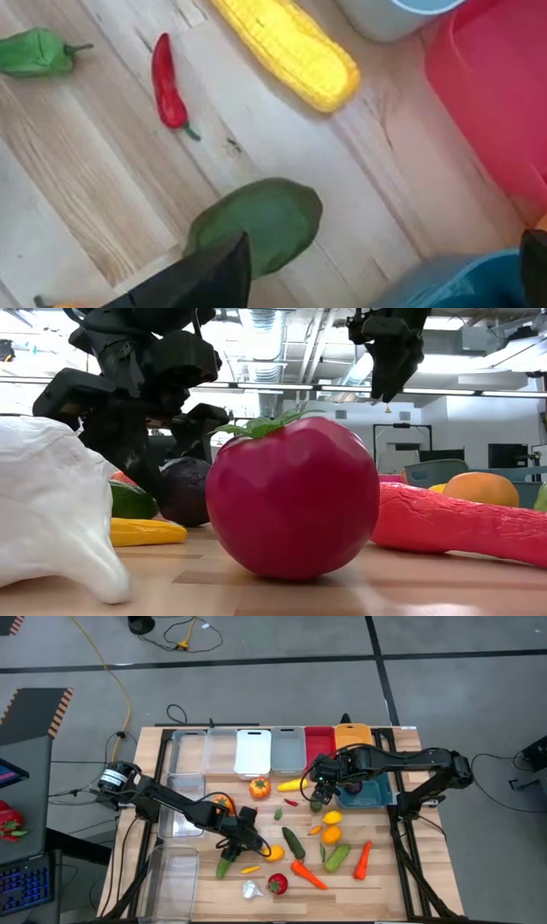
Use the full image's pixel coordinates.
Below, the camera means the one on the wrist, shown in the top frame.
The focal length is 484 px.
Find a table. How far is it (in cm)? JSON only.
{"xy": [10, 184], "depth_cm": 26.2}
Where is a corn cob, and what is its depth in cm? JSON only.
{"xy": [273, 24], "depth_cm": 25.4}
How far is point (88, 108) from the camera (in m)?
0.270
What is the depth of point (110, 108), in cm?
27.1
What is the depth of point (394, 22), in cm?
24.4
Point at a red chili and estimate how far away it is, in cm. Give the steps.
Pixel: (168, 85)
Opposite edges: (155, 44), (180, 129)
Size in the image = sqrt((180 - 155)^2 + (129 - 44)^2) = 89 px
Real size ≈ 5.0 cm
Distance = focal length * real size / size in the image = 484 * 5.0 / 89 = 27.2 cm
